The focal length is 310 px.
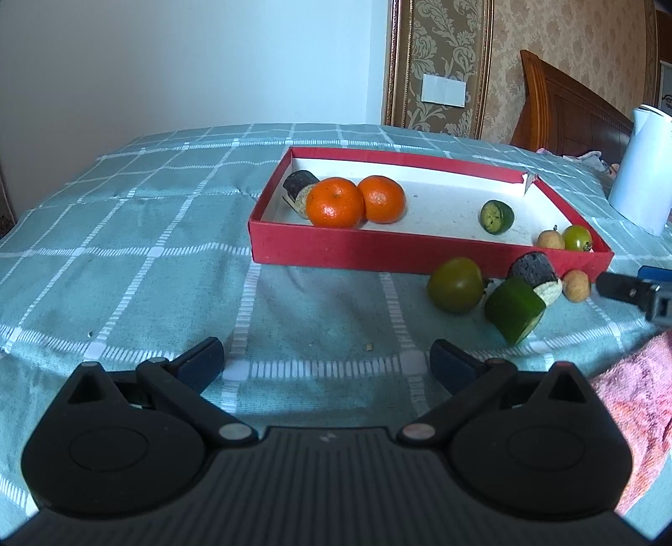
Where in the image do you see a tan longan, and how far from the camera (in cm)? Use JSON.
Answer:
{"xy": [548, 239], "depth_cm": 22.5}

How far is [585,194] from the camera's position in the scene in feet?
1.402

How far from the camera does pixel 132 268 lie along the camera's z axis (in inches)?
8.00

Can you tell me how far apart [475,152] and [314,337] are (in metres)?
0.531

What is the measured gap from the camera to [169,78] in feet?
2.119

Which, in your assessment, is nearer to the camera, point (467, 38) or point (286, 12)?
point (286, 12)

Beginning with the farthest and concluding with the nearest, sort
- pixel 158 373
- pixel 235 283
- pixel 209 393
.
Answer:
1. pixel 235 283
2. pixel 209 393
3. pixel 158 373

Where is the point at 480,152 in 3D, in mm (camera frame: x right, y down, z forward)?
(303, -225, 537)

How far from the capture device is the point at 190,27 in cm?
58.1

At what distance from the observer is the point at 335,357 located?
0.154 meters

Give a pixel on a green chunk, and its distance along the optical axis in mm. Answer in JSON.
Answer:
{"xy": [514, 309], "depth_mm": 152}

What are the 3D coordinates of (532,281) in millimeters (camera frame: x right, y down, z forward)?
(133, 10, 172)

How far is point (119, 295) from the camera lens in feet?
0.587

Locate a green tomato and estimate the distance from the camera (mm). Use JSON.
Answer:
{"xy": [577, 237], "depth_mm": 220}

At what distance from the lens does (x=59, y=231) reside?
0.245 m

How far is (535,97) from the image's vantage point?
84.4 centimetres

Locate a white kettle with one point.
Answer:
[642, 168]

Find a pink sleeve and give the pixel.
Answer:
(638, 403)

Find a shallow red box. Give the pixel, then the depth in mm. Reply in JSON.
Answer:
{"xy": [361, 252], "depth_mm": 201}

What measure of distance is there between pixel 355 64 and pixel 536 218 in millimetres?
727

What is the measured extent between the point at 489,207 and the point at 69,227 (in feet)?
1.407

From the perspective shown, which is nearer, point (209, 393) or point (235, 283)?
point (209, 393)

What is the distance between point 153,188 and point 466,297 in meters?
0.341
